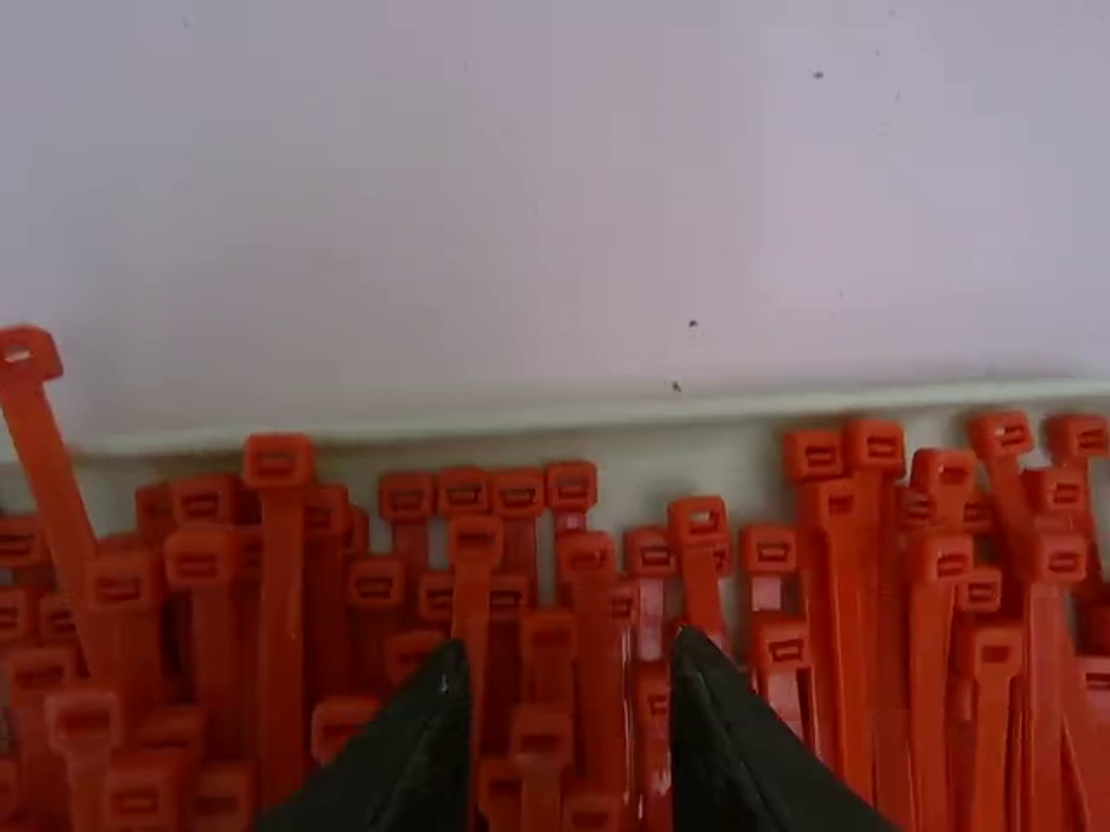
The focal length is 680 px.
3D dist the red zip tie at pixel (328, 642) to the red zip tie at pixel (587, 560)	1.7 in.
